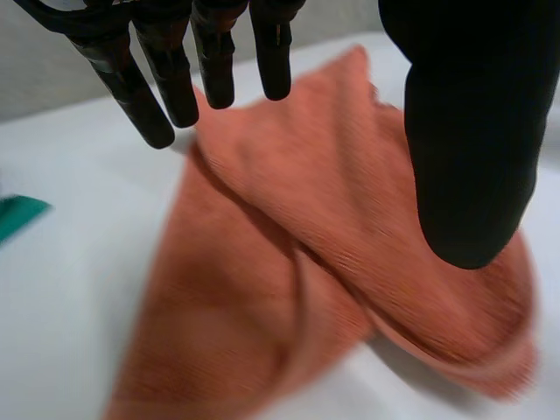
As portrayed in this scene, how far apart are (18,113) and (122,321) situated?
1.748 ft

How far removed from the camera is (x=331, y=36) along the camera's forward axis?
0.88 meters

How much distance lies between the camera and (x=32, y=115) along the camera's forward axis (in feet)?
1.88

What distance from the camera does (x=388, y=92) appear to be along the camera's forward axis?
51.4 cm

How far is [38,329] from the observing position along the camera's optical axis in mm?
223

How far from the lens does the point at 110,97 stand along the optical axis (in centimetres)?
62.1

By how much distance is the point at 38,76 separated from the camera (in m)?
0.57

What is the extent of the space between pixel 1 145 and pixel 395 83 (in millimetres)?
581

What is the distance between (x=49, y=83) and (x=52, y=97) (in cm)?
2.3

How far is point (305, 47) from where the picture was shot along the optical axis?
0.83 m

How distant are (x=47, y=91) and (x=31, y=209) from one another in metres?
0.37

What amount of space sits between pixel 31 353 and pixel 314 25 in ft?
2.81

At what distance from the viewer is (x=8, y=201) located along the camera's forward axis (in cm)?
33.3

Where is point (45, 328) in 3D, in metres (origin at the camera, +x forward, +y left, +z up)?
(0.224, 0.154, -0.076)

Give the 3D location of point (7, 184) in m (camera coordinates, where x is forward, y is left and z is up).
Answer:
(0.367, 0.295, 0.031)

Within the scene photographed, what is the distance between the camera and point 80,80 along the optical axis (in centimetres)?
60.4

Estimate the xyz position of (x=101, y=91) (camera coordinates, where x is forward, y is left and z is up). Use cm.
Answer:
(62.8, 33.0, 22.4)

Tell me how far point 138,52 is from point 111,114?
17.1 cm
